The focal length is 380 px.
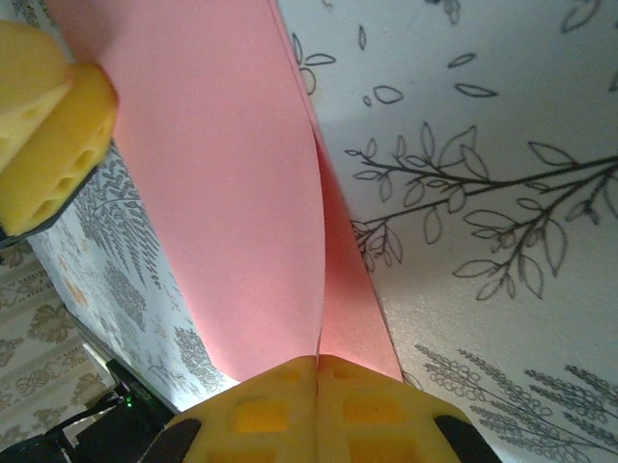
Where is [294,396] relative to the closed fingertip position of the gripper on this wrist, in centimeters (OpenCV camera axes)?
(-0.4, -0.5, -2.3)

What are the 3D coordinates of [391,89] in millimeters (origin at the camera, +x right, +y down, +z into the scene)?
(13, -23, 60)

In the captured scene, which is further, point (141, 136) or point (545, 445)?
point (141, 136)

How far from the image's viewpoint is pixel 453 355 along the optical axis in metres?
0.08

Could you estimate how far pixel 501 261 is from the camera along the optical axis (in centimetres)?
6.1

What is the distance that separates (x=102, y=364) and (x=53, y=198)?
47.8cm

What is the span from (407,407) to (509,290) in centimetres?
2.7

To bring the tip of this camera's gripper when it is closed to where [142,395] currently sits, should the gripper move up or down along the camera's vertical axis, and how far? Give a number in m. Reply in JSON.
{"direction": "down", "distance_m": 0.129}

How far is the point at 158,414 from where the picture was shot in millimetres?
355

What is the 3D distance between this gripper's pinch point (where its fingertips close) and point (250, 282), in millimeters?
40

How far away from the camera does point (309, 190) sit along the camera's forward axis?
0.08 metres

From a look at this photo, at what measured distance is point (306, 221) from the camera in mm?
89

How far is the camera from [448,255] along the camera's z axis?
2.64 inches

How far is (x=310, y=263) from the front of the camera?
0.10 meters

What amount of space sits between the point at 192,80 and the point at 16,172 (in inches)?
2.66

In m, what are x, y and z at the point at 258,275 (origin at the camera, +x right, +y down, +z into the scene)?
(-0.017, 0.014, 0.117)

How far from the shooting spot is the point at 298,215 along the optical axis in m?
0.09

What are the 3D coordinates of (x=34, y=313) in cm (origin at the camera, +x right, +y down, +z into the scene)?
(-42.5, 12.5, 57.0)

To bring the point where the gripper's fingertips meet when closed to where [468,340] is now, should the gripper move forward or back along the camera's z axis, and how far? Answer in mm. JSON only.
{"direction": "back", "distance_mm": 21}

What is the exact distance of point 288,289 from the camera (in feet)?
0.36

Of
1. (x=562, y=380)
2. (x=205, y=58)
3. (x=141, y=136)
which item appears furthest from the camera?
(x=141, y=136)

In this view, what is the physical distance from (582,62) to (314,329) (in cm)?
8.6

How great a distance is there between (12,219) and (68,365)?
2.024 ft

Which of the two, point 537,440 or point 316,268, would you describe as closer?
point 537,440

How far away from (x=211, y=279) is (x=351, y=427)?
0.09 m

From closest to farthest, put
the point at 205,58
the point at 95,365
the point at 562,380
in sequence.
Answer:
the point at 562,380
the point at 205,58
the point at 95,365

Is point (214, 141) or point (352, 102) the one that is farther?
point (214, 141)
